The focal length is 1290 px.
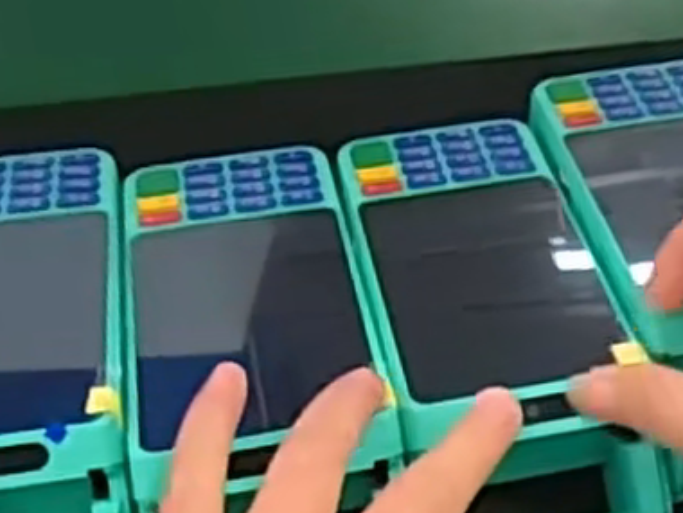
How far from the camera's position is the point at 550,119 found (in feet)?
1.557

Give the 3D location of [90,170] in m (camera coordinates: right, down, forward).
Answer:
(-0.088, -0.031, 0.467)

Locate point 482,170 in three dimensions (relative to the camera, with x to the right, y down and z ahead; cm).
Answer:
(5.0, -3.1, 45.9)

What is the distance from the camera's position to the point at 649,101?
18.71 inches

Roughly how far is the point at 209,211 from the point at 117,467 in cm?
11.1

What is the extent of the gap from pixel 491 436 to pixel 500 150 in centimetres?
14.3

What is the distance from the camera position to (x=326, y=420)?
0.333 metres

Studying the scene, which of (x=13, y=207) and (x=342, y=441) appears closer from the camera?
(x=342, y=441)

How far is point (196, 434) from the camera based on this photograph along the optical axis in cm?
32.8

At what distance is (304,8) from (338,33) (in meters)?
0.032

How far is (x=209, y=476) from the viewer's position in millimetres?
321

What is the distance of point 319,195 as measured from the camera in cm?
45.3

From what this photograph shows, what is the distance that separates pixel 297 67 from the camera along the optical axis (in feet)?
3.311

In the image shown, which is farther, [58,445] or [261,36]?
[261,36]

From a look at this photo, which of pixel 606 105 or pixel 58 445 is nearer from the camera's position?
pixel 58 445

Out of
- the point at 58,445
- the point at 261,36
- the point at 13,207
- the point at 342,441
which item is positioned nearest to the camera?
the point at 342,441

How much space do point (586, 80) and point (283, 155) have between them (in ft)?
0.396

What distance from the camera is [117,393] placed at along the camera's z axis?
1.252ft

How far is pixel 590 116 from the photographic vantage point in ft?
1.550

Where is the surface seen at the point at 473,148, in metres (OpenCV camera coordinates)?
(0.048, -0.039, 0.468)

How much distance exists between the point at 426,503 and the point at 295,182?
0.160m

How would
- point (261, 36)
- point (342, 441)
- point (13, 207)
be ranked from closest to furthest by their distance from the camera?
point (342, 441)
point (13, 207)
point (261, 36)

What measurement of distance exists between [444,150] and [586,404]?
0.443 feet
